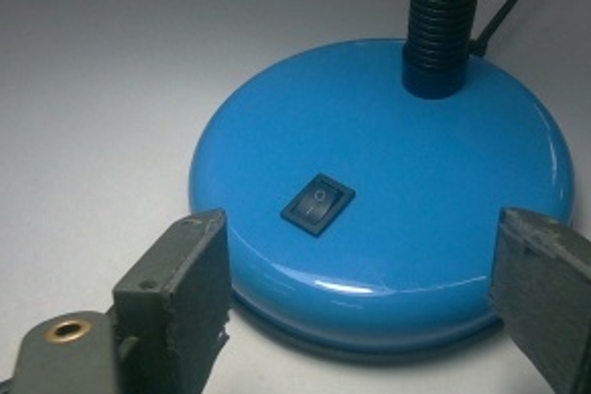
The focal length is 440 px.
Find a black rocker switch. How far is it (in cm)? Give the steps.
Position in the image: (317, 204)
Edges: (296, 227), (340, 183)
Span in pixels = √((340 − 296)² + (227 − 183)²) = 62 px
Actual span ≈ 2.1 cm
Distance = focal length × actual span ÷ span in pixels = 440 × 2.1 ÷ 62 = 14.9 cm
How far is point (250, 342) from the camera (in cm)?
14.5
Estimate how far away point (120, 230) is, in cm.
17.2
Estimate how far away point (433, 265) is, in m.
0.13
